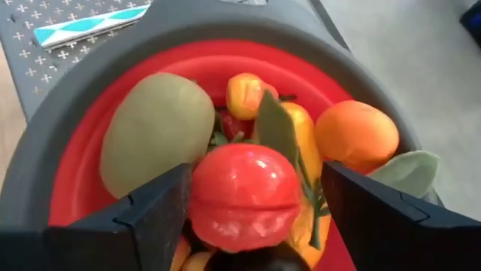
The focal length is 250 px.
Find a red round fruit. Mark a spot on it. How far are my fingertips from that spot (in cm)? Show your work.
Where the fingertips would meet: at (263, 176), depth ≈ 10.9 cm
Red round fruit: at (244, 196), depth ≈ 9.8 cm
Forward = object depth - fingertip depth = 9.8 - 10.9 = -1.1 cm
Right of the fingertips ≈ -0.9 cm
Down from the fingertips ≈ 0.7 cm
Straight-line distance = sqrt(forward^2 + right^2 + down^2) = sqrt((-1.1)^2 + (-0.9)^2 + 0.7^2) = 1.6 cm
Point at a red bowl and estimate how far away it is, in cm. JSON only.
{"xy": [83, 187], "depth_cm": 12.0}
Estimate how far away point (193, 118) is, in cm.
11.4
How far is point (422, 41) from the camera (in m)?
1.760
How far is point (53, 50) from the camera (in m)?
0.187
